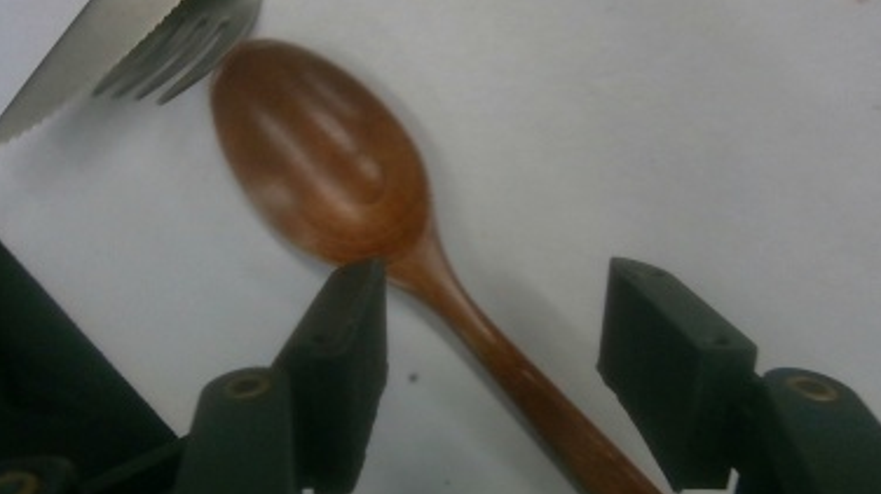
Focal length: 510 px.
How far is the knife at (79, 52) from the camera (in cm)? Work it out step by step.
Actual size ~ 1.3 cm
Edge pixels: (63, 36), (101, 74)
Size in pixels = sqrt((101 - 63)**2 + (74 - 36)**2) = 54 px
Depth = focal length * actual size / size in pixels = 510 * 1.3 / 54 = 12.3 cm
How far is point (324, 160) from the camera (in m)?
0.10
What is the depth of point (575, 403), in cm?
13.5
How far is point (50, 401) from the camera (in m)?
0.14
